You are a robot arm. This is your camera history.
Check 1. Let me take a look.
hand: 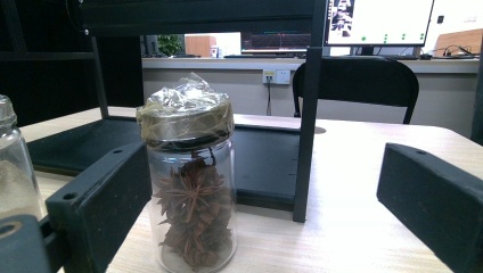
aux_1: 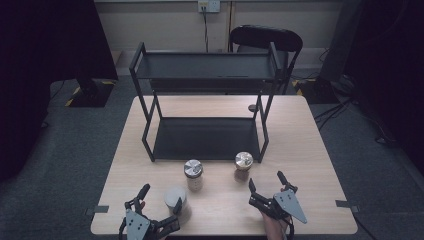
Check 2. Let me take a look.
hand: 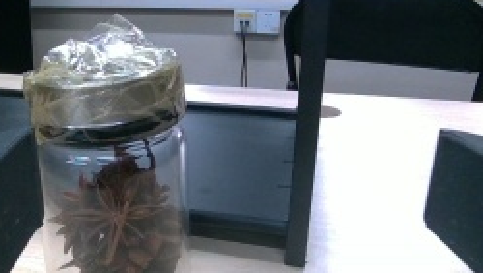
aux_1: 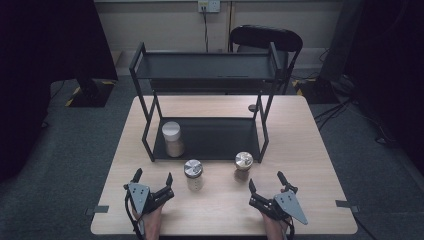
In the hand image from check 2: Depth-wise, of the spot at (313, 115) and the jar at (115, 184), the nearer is the jar at (115, 184).
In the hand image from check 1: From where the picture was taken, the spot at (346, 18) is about 68.9in away.
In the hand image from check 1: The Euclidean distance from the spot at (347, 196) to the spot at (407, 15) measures 74.9in.
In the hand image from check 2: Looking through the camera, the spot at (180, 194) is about 6.8in away.
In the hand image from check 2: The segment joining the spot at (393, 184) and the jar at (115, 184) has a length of 10.1in.
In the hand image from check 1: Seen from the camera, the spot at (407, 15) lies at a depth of 64.6in.
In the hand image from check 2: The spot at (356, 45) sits 43.0in from the camera.
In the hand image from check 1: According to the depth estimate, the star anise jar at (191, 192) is 6.1in from the camera.
